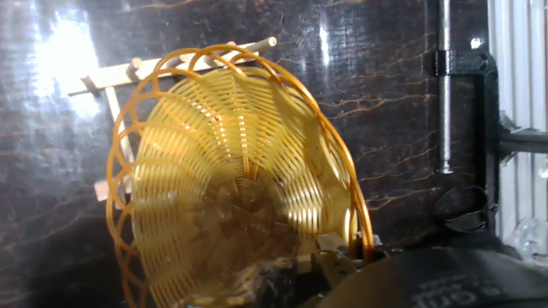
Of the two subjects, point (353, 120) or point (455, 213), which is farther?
point (455, 213)

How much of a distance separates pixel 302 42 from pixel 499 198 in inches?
17.95

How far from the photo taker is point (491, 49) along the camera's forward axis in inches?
25.61

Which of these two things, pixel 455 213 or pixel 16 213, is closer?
pixel 16 213

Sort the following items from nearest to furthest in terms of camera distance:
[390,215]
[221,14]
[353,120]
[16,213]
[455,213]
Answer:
1. [16,213]
2. [221,14]
3. [353,120]
4. [390,215]
5. [455,213]

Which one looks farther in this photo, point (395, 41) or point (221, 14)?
point (395, 41)

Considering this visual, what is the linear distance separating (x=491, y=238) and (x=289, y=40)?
0.458 metres

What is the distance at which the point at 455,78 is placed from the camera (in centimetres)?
61.4

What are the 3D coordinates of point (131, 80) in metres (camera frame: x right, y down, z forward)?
(-0.160, -0.082, 0.420)

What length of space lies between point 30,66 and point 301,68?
0.306 meters

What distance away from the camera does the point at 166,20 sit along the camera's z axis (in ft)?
1.436

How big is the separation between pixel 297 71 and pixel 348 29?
0.322ft

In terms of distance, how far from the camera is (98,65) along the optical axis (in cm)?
41.4

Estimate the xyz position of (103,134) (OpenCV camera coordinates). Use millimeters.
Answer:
(-191, -24, 421)

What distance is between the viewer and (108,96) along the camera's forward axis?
1.377 ft

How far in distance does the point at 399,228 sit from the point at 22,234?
19.43 inches

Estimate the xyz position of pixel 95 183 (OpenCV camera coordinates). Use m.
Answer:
(-0.200, 0.029, 0.422)

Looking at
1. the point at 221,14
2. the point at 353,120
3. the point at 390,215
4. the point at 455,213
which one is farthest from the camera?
the point at 455,213

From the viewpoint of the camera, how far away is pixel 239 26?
472 millimetres

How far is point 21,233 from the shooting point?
1.305ft

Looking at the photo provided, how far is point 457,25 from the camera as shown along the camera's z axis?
1.999 ft

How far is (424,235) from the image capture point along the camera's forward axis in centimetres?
62.4

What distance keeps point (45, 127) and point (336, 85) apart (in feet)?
1.155
